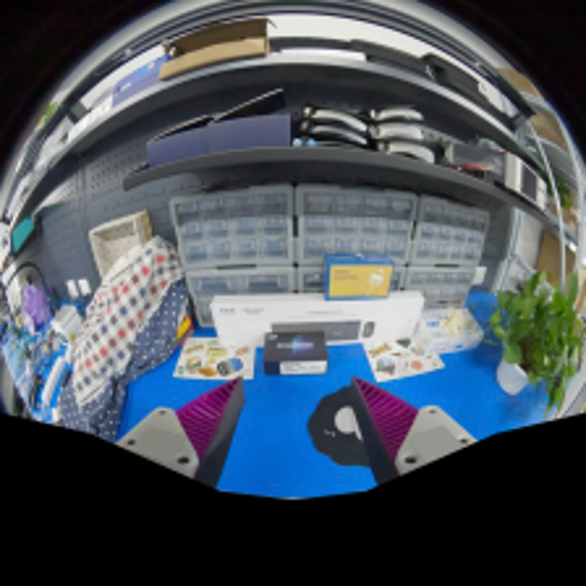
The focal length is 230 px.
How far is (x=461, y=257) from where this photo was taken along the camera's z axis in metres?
0.535

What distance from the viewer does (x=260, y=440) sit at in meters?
0.369

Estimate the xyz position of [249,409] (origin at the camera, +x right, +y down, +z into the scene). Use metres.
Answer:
(-0.092, 0.247, 0.432)

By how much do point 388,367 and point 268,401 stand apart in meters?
0.300

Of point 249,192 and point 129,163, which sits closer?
point 249,192

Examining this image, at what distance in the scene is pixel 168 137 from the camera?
323 mm

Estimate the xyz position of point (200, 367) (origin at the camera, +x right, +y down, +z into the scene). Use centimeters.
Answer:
(-23.8, 19.2, 52.7)

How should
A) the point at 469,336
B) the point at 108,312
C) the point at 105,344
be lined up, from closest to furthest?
1. the point at 105,344
2. the point at 108,312
3. the point at 469,336

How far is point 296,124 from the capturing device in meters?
0.347

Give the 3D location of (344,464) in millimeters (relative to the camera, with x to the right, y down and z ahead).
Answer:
(91, 311, 318)

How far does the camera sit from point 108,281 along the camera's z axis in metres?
0.506

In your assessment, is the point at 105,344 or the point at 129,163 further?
the point at 129,163

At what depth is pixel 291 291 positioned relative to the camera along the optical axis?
574 millimetres

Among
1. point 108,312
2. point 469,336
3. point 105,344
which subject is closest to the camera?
point 105,344

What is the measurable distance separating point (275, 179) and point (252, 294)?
12.74 inches

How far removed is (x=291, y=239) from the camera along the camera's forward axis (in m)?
0.509

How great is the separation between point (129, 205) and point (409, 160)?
0.816 m

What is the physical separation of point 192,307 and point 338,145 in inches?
22.46

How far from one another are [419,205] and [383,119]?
223 mm

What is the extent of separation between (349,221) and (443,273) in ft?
1.103

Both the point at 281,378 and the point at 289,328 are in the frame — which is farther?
the point at 289,328

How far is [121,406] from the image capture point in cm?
37.6

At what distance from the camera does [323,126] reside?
345 millimetres
